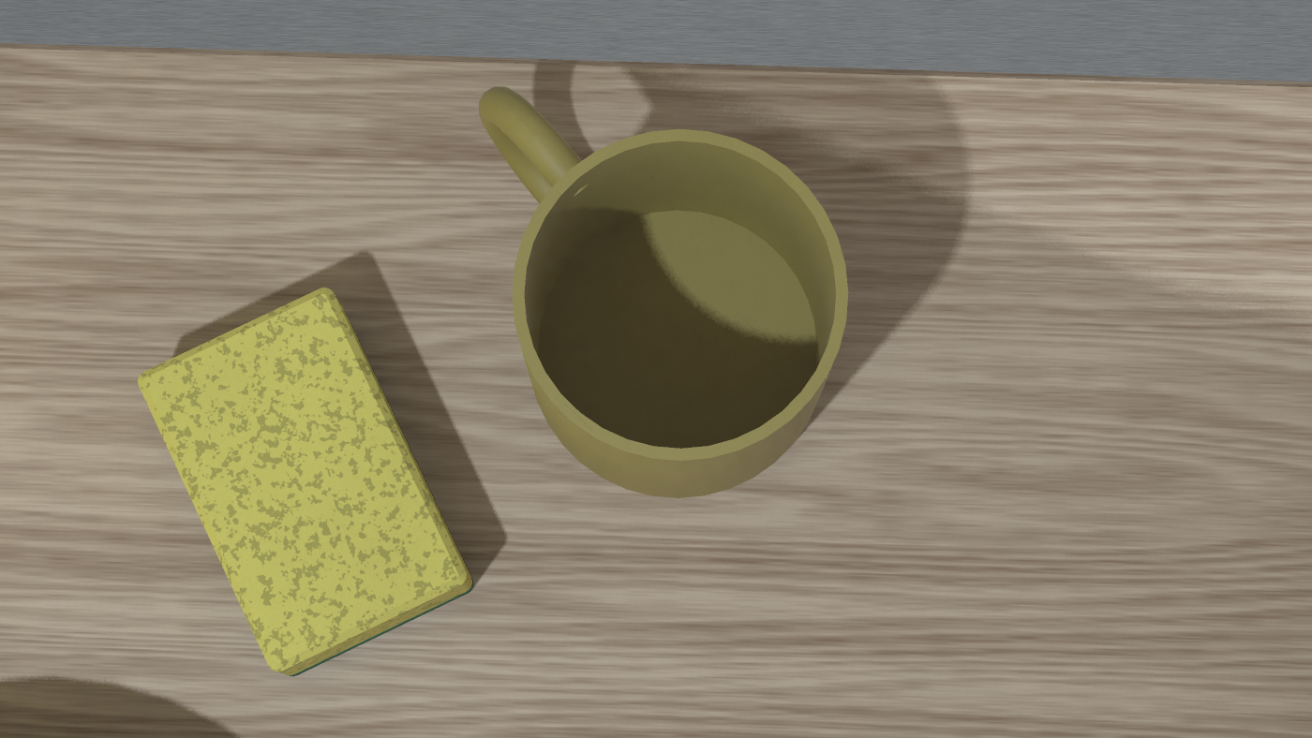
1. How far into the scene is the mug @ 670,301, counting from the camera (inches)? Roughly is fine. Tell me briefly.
Roughly 32 inches.
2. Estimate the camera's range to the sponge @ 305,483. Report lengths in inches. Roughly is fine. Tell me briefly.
31 inches or so.
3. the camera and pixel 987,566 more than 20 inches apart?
Yes.
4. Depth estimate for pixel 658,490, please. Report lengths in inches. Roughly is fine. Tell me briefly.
32 inches or so.
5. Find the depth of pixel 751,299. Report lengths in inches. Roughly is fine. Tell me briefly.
Roughly 32 inches.
